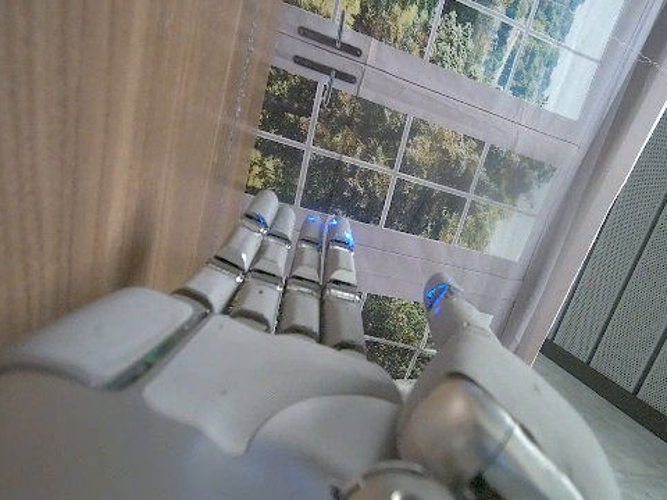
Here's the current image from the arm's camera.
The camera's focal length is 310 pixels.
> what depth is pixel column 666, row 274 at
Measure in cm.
113.3 cm
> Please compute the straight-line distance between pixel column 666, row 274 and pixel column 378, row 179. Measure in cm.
128.4 cm
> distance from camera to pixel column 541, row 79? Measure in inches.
26.7 in
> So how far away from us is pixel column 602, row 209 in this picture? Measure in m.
0.753 m
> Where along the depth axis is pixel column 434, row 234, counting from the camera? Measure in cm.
74.2 cm
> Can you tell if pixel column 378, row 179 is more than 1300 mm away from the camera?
no
